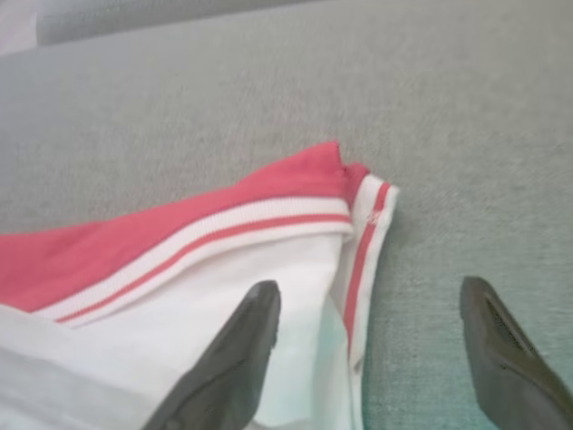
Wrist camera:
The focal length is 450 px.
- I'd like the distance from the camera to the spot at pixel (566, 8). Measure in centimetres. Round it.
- Around 25 centimetres
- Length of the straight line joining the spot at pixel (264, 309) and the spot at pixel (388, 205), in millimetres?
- Around 79 millimetres
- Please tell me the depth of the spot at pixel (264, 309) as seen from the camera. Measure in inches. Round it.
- Around 4 inches
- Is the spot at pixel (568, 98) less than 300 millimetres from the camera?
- Yes
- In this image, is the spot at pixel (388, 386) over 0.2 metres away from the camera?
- No
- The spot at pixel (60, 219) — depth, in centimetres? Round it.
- Around 22 centimetres
